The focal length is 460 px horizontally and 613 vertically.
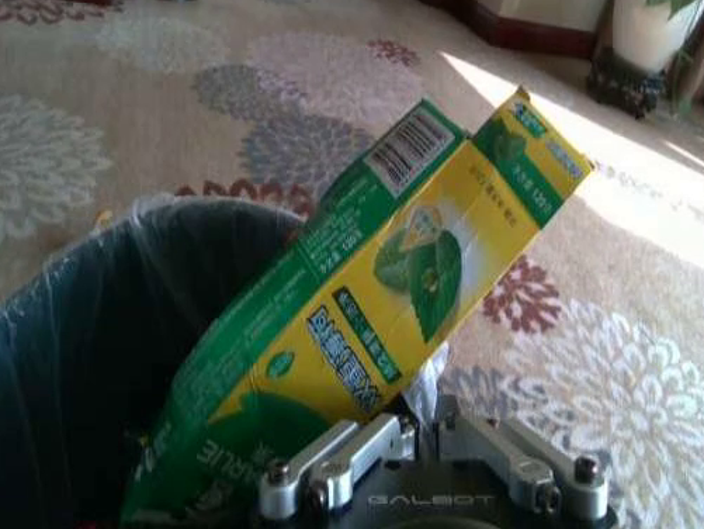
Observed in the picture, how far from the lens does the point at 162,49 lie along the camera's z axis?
4.200ft

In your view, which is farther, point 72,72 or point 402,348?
point 72,72

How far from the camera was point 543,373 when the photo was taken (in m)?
0.703

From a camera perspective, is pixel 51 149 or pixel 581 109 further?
pixel 581 109

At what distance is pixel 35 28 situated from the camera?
4.015 ft

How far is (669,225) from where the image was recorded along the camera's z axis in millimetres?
1114

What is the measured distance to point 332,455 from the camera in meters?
0.140

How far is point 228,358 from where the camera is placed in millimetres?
164

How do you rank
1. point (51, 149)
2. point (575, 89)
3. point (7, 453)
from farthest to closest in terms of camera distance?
point (575, 89) > point (51, 149) > point (7, 453)

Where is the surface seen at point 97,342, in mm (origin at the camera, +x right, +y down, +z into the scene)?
(-123, 28, 234)

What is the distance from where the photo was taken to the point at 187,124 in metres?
1.035

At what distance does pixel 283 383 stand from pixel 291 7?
1.778 m

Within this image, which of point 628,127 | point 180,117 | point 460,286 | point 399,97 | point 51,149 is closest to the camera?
point 460,286

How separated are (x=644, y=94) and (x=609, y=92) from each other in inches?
4.92

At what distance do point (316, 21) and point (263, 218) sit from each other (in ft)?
5.240

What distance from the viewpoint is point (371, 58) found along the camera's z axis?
5.043 ft

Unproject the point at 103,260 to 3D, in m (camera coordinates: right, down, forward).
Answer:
(-0.119, -0.001, 0.231)

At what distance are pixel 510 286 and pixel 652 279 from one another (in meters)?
0.370

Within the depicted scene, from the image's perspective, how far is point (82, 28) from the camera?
1274 mm

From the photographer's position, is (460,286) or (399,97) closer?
(460,286)

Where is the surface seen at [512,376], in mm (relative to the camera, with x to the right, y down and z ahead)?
(250, 130, 690)

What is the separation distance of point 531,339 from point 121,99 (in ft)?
3.097

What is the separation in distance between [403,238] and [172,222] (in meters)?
0.132
